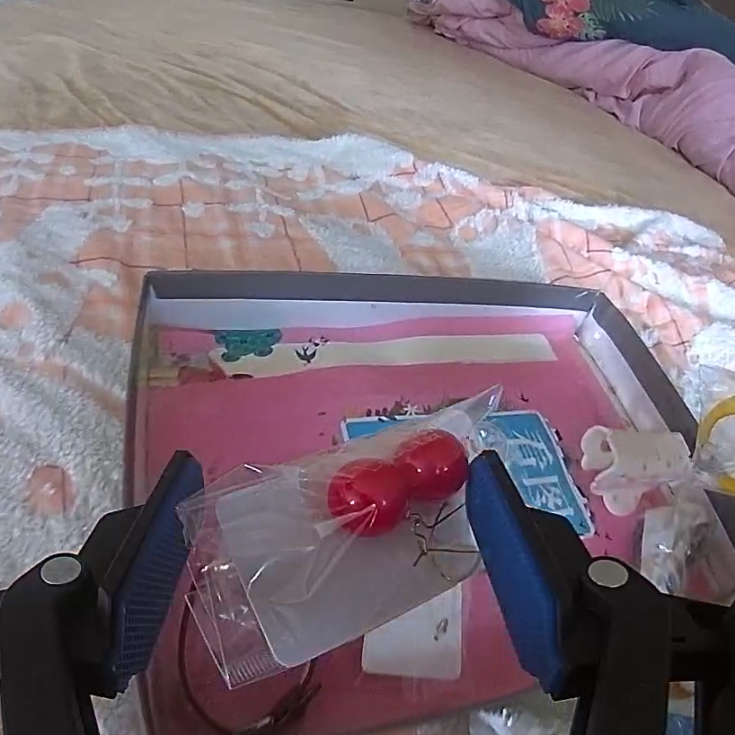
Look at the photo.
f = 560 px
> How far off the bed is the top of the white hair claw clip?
4.1 cm
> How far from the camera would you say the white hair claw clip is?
24.0 cm
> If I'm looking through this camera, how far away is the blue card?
27.9 cm
